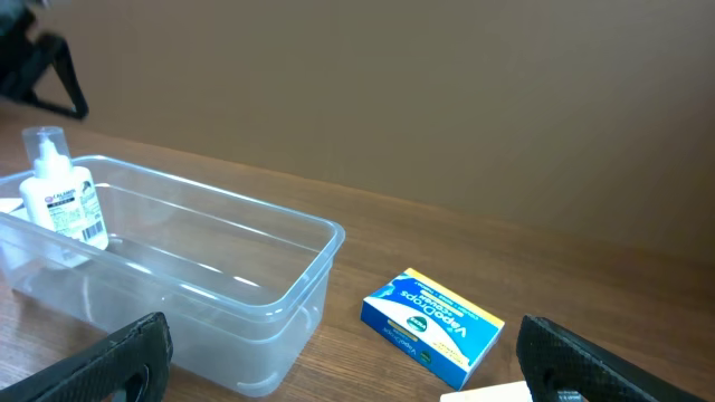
[request] Would pulling the container @ 217,258 to the right bring it closer to the centre of the photo?
[reply] yes
[request] Suppose a robot must pull the container @ 217,258, not push it, so it ends up further off-centre in the image. Which side of the container @ 217,258 should the gripper hold, left or right?
[reply] left
